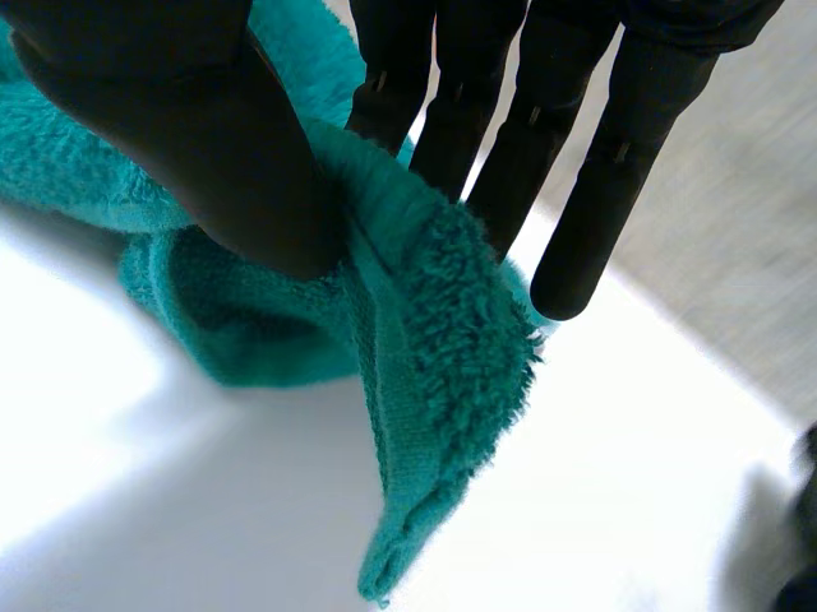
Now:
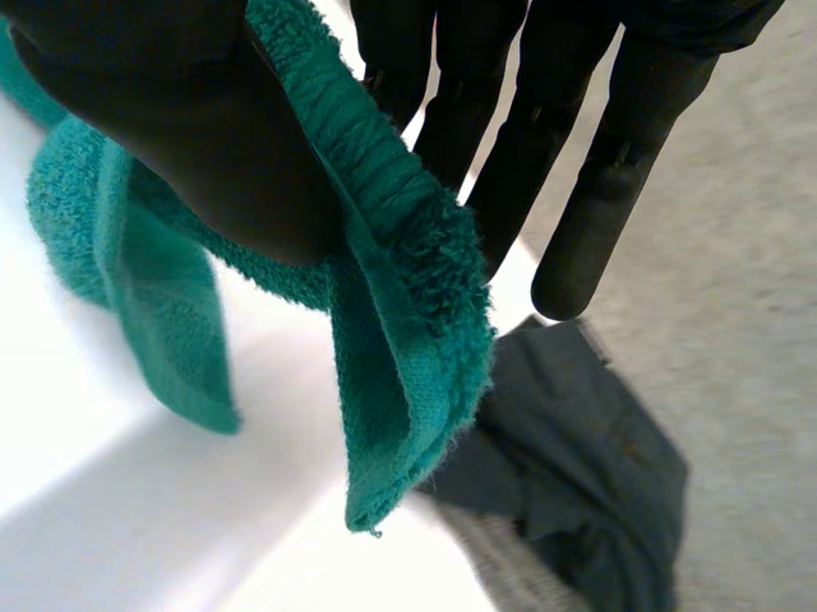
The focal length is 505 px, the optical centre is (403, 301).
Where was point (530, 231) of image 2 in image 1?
[698, 302]
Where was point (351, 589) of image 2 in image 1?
out of view
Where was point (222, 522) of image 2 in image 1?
out of view
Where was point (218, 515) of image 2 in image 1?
out of view
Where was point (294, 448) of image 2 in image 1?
out of view
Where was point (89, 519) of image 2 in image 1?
out of view
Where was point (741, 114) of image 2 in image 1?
out of view
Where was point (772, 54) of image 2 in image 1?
out of view
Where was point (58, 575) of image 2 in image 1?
out of view
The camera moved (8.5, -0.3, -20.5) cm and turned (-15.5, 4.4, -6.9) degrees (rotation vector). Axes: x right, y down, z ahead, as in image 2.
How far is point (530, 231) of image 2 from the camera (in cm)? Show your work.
Same point in image 1: (698, 302)
Lens distortion: small
With the camera's turn undone = (698, 302) rotated by (15.5, -4.4, 6.9) degrees = (661, 199)
Shift in x = 661 - 530 = 131 px
Pixels from centre = 661 - 403 = 258 px
Depth = (focal length * move right - pixels from centre * move ahead) / shift = (505 * 8.5 - 258 * (-20.5)) / 131 = (4292.5 - (-5289)) / 131 = 9581.5 / 131 = 73.1 cm
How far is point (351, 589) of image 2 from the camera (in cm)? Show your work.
Same point in image 1: out of view, so can't triangulate
Depth: about 33.9 cm
